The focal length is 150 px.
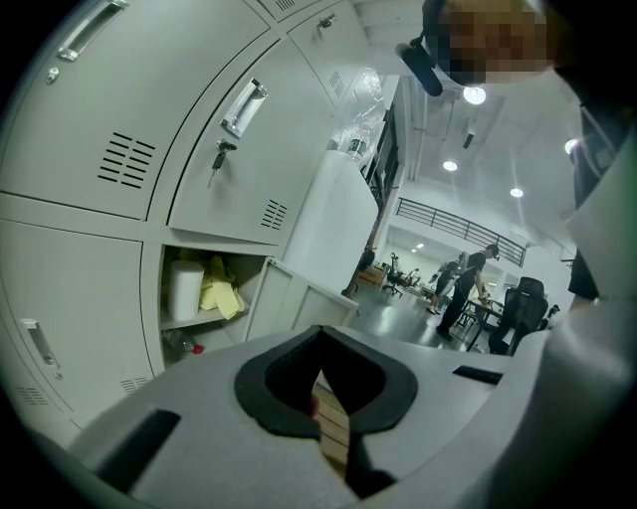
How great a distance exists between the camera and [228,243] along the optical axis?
10.70 inches

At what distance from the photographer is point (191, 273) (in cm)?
27.9

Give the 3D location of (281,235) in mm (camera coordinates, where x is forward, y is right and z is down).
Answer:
(389, -97, -48)

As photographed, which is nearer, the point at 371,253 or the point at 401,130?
the point at 371,253

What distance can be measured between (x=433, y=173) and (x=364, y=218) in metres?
6.094

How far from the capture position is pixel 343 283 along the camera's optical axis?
0.781 metres

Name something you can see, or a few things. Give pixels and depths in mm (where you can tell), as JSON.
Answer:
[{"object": "closed door", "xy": [250, 169], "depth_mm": 239}, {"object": "key", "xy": [221, 154], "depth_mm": 163}, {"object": "pull handle", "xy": [244, 106]}]

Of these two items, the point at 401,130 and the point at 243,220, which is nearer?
the point at 243,220

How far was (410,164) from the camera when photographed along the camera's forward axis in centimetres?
441.5

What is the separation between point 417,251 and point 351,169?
5.487m

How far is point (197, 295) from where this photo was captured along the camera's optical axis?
30.8cm

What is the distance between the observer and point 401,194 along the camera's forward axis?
4965 millimetres

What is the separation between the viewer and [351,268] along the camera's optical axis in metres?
0.776

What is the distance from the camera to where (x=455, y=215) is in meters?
4.192

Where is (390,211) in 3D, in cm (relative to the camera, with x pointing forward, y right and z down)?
(474.7, 248.1, -143.4)

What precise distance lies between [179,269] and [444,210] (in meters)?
6.543

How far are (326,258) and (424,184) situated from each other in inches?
244.96

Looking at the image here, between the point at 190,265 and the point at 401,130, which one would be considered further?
the point at 401,130
